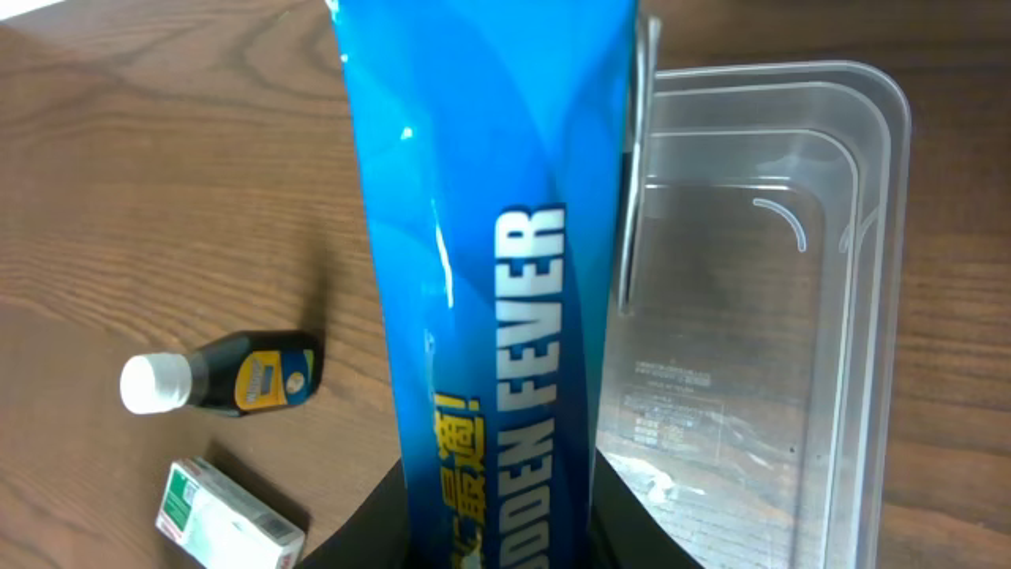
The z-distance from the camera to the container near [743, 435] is 23.0 centimetres.
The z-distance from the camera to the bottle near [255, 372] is 30.1 centimetres.
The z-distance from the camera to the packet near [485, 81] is 4.6 centimetres.
